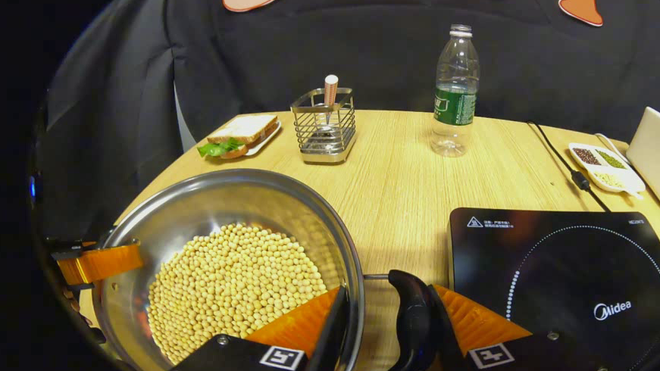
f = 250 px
### Give an estimate of the distance between the spot at (518, 253) and the spot at (415, 118). Use cm. No need to be exact.
42 cm

### Could you estimate how far the spot at (417, 198) is from the camera (cm)? No need to be exact.
28 cm

### What's the camera's distance to the spot at (415, 118) (cm)? No need to be exact.
49 cm

